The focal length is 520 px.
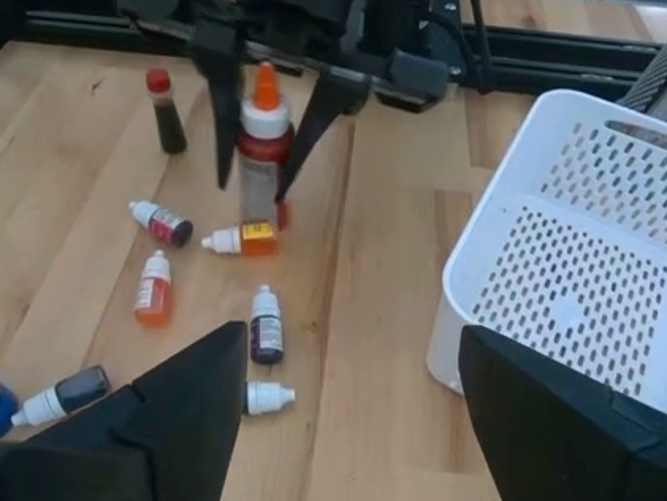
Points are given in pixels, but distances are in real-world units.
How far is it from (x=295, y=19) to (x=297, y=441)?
21.7 centimetres

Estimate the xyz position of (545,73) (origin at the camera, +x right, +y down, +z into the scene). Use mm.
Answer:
(186, -155, 456)

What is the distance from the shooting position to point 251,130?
28.8 centimetres

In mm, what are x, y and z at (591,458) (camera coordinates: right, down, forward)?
(32, 26, 65)

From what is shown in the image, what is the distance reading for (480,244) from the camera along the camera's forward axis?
317 mm

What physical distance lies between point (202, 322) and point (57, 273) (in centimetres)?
10.3

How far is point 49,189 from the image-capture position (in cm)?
36.5

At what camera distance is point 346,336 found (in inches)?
12.19

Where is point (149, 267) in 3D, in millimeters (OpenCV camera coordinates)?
(-113, 10, 312)

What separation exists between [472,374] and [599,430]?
37 mm

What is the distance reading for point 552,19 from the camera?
0.542 metres

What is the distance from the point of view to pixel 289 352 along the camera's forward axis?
0.989ft

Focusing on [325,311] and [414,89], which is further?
[325,311]

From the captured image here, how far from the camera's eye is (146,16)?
0.259 m

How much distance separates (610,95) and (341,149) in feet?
0.829

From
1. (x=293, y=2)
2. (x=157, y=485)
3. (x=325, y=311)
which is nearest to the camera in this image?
(x=157, y=485)

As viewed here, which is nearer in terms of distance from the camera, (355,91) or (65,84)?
(355,91)

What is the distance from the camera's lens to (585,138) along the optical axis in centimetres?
33.5

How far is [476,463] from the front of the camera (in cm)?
27.1

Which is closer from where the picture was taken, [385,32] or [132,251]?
[132,251]

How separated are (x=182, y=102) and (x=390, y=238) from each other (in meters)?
0.217

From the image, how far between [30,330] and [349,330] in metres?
0.190

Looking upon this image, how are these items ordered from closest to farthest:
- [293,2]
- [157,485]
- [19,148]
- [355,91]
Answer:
[157,485], [293,2], [355,91], [19,148]
